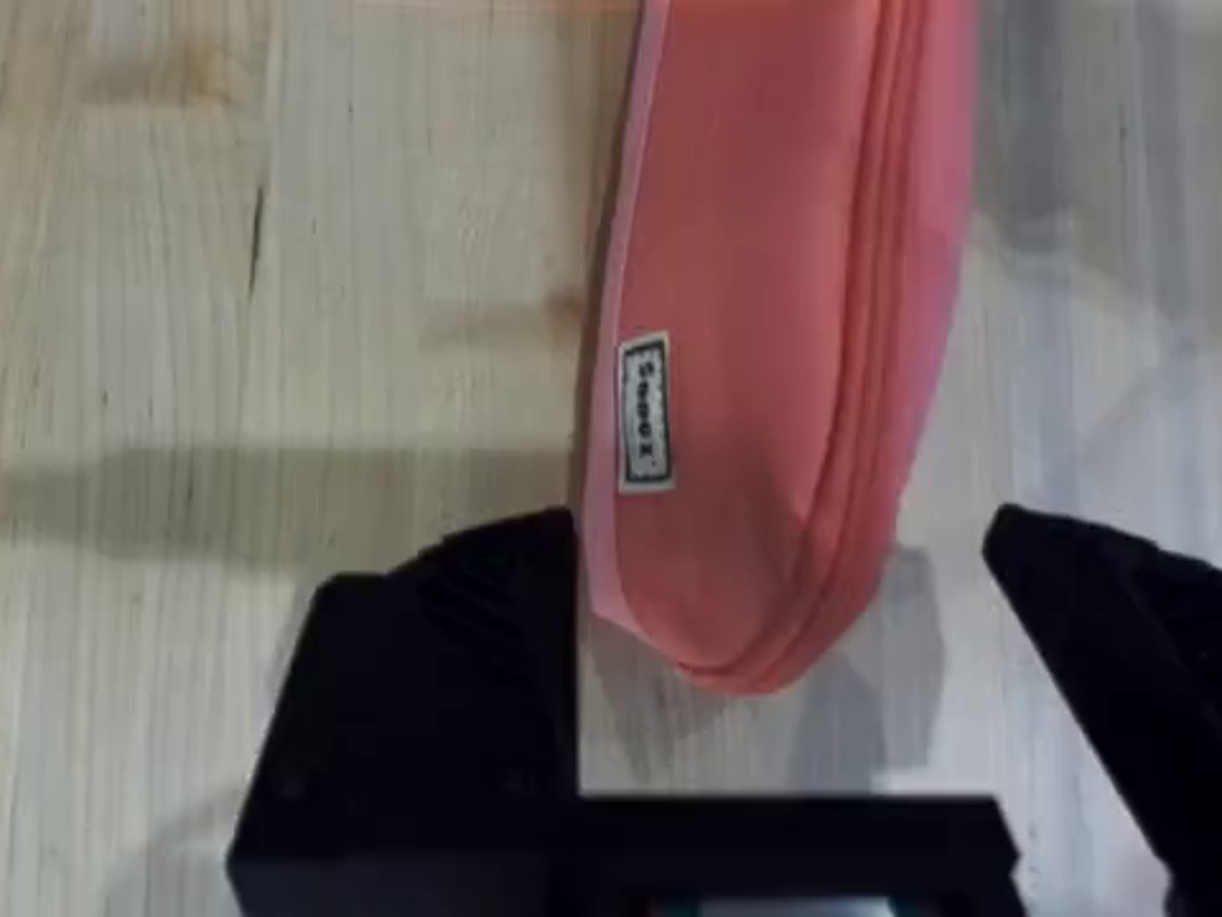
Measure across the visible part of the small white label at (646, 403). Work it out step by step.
Actual size ≈ 3.7 cm
Edges: (646, 334), (646, 490)
Size in the image = 490 − 334 = 156 px
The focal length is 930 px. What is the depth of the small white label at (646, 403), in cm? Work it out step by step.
Depth = focal length × actual size / size in the image = 930 × 3.7 / 156 = 22.1 cm
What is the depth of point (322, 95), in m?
0.257
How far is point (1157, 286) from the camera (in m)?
0.307
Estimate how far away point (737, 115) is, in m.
0.216
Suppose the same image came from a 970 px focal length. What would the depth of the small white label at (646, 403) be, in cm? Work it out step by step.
Depth = focal length × actual size / size in the image = 970 × 3.7 / 156 = 23.0 cm
